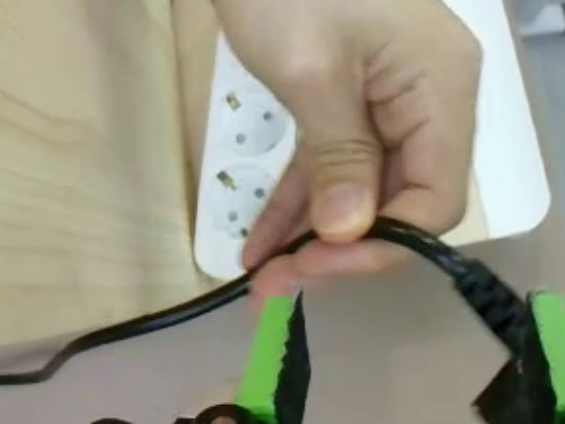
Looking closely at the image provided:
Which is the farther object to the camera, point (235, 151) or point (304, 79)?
point (235, 151)

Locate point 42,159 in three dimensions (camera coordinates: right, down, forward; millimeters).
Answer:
(-66, -13, 188)

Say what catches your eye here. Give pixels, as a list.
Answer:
- cable [145,325]

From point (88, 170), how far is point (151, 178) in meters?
0.08

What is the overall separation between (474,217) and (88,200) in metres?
0.24

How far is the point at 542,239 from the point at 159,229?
256mm

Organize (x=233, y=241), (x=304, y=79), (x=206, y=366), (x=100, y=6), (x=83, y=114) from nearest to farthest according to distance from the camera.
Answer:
(x=304, y=79), (x=83, y=114), (x=100, y=6), (x=233, y=241), (x=206, y=366)

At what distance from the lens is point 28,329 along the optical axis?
0.16 meters

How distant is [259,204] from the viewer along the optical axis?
36.1cm

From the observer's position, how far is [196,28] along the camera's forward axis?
418 millimetres

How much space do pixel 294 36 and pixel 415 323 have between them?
27.5cm

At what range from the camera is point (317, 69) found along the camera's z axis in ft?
0.68

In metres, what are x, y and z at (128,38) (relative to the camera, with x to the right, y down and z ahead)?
(-0.071, -0.076, 0.308)

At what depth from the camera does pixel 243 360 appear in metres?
0.45

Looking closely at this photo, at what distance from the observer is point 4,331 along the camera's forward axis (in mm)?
148

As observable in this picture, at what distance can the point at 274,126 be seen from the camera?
366 millimetres

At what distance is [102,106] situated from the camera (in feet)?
0.83

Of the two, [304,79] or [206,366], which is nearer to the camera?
[304,79]
